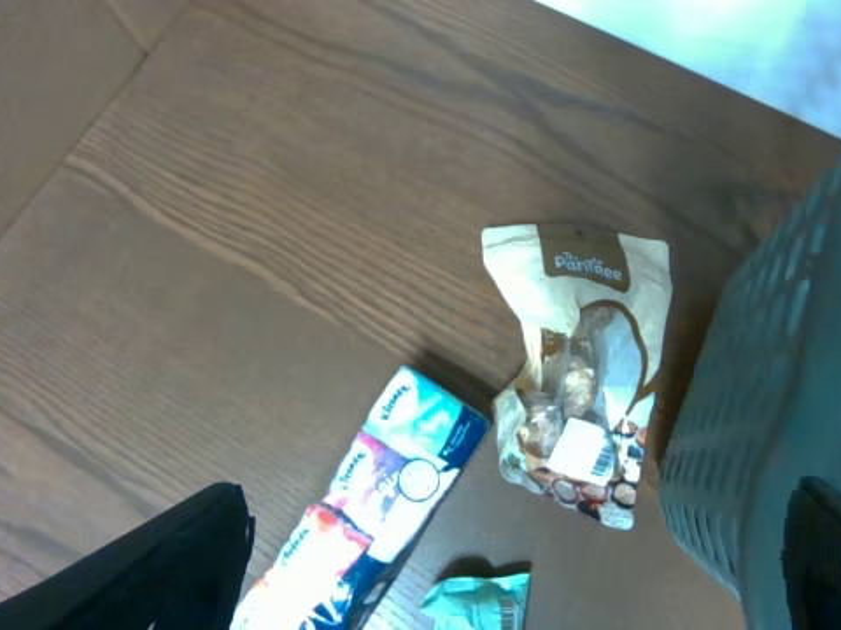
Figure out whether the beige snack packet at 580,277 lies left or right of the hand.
right
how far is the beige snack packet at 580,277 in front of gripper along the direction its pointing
around 12.4 inches
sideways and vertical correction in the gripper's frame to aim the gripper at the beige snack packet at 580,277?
right 3.1 inches; down 3.4 inches
